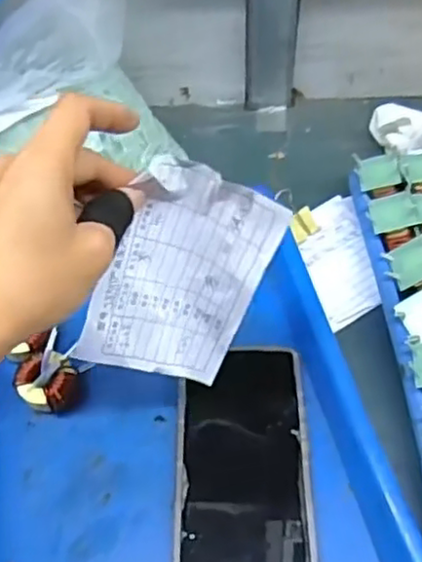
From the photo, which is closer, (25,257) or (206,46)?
(25,257)

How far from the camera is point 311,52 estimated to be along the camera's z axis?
0.622 m

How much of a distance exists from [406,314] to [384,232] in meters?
0.076

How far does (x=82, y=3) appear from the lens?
20.57 inches

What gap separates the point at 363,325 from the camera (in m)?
0.485

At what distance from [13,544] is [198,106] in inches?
17.20

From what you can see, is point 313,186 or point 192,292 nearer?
point 192,292

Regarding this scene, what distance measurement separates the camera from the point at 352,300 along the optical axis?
19.61 inches

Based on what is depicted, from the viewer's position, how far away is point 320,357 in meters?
0.440

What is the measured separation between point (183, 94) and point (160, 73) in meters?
0.032

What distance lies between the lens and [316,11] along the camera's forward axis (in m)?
0.591

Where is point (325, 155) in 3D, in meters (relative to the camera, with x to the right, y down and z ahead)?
(0.100, -0.110, 0.601)

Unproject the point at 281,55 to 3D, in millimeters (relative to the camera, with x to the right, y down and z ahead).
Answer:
(62, -201, 613)

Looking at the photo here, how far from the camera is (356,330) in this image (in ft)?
1.588

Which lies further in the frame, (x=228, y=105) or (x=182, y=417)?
(x=228, y=105)

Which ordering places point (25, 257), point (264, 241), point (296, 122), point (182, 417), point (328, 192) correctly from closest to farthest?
point (25, 257), point (264, 241), point (182, 417), point (328, 192), point (296, 122)

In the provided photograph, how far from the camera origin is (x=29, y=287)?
0.929ft

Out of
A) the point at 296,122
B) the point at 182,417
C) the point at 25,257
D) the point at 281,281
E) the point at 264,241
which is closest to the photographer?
the point at 25,257

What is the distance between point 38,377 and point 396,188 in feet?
0.980

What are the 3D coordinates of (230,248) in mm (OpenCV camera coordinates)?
(11, -18, 376)

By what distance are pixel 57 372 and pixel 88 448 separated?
0.179 ft

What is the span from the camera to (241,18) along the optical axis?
595 mm

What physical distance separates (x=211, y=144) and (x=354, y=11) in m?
0.164
